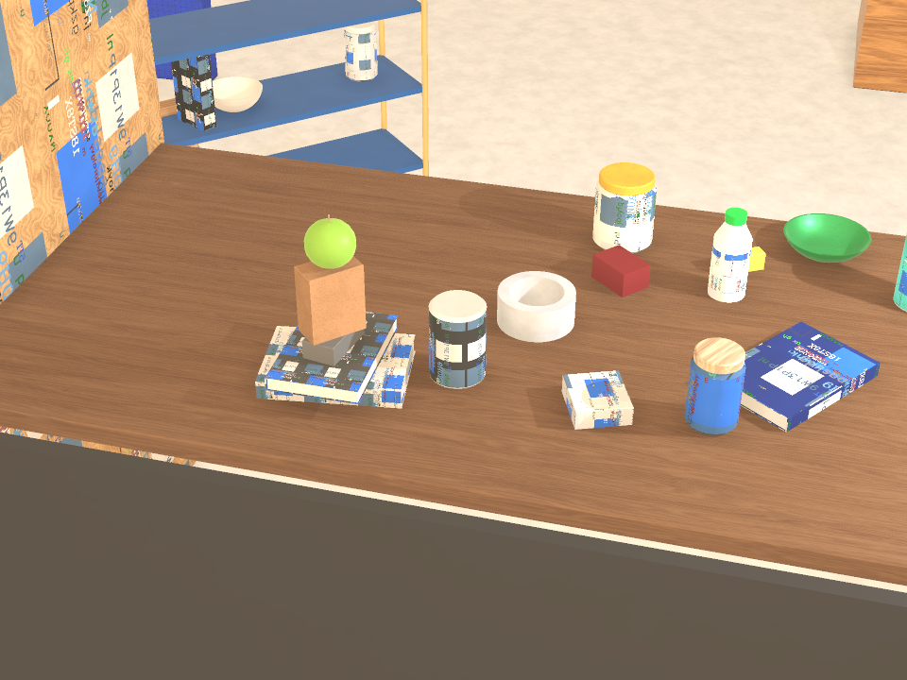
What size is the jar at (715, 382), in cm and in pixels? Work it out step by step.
True size ≈ 11.9 cm
Opposite edges: (709, 433), (721, 338)
Size in the image = sqrt((721 - 709)^2 + (433 - 338)^2) = 96 px
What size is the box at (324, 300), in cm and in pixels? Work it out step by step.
True size ≈ 8.4 cm
Opposite edges: (297, 303), (364, 298)
Size in the image = sqrt((364 - 297)^2 + (303 - 298)^2) = 67 px
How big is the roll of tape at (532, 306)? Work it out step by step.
True size ≈ 10.5 cm
Opposite edges: (497, 306), (574, 306)
Size in the image = 574 - 497 = 77 px
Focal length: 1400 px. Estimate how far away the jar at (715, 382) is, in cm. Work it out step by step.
Depth = focal length * true size / size in the image = 1400 * 11.9 / 96 = 173.5 cm
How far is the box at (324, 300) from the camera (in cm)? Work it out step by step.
Depth = focal length * true size / size in the image = 1400 * 8.4 / 67 = 175.5 cm
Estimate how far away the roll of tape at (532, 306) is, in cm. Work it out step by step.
Depth = focal length * true size / size in the image = 1400 * 10.5 / 77 = 190.9 cm
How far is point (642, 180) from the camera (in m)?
2.052
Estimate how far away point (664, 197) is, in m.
3.687
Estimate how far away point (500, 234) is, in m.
2.148
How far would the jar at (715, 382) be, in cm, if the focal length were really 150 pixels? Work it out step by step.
Depth = focal length * true size / size in the image = 150 * 11.9 / 96 = 18.6 cm
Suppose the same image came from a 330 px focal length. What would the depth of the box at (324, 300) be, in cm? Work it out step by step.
Depth = focal length * true size / size in the image = 330 * 8.4 / 67 = 41.4 cm
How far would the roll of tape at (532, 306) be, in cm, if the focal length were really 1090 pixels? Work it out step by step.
Depth = focal length * true size / size in the image = 1090 * 10.5 / 77 = 148.6 cm
